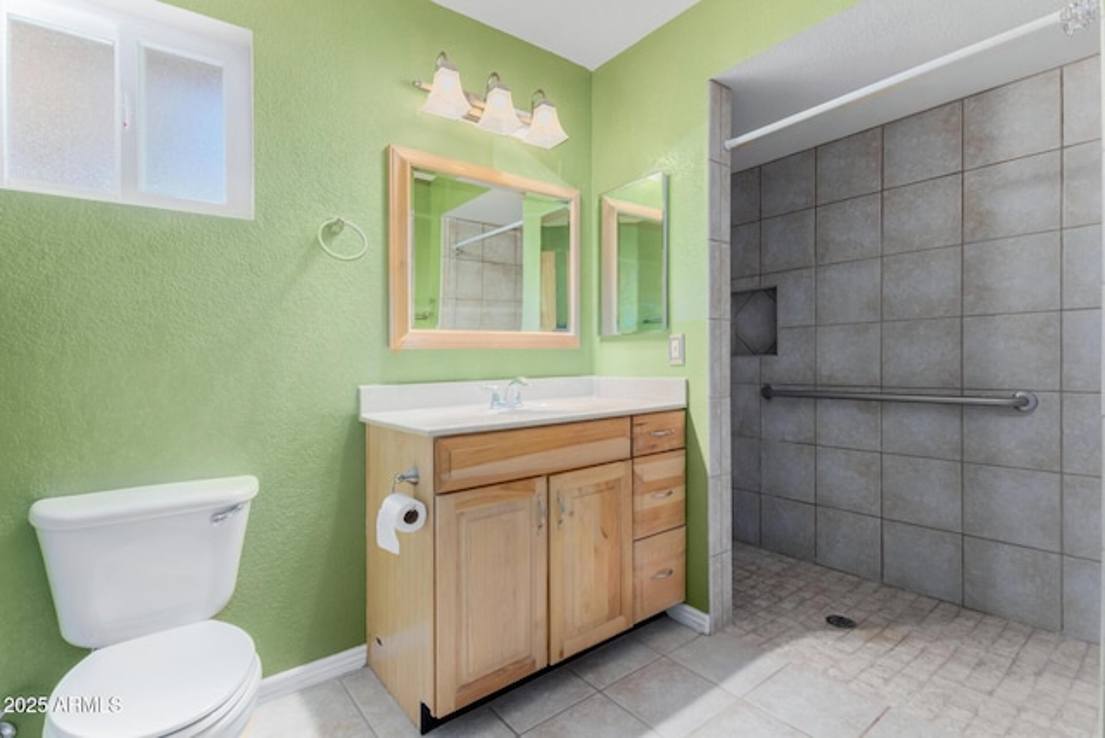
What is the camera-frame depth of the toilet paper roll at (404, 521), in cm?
139.3
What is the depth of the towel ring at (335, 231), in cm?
175.8
